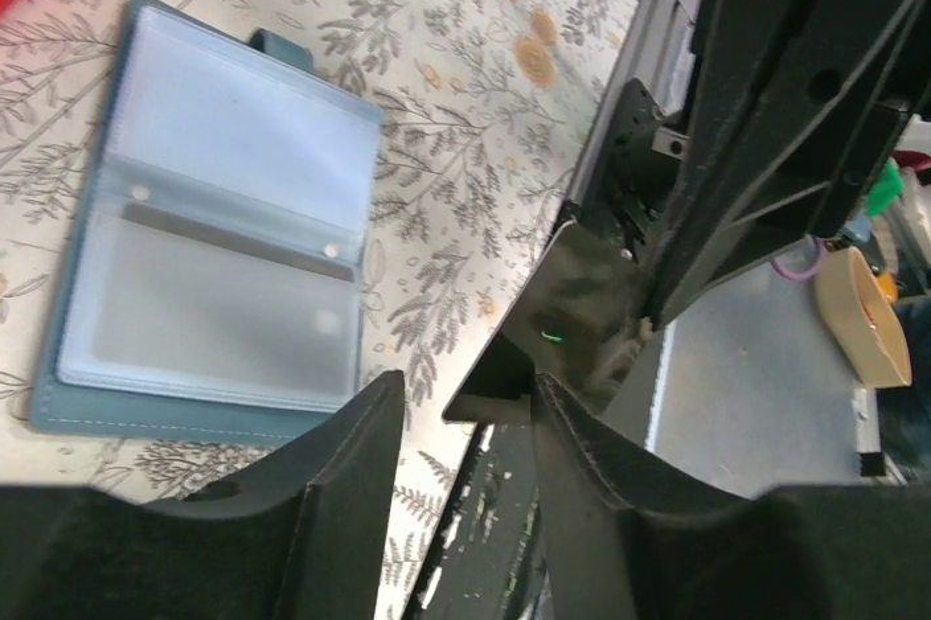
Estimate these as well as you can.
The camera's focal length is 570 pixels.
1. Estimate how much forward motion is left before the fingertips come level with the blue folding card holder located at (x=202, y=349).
2.7 cm
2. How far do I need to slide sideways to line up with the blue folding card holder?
8.8 cm left
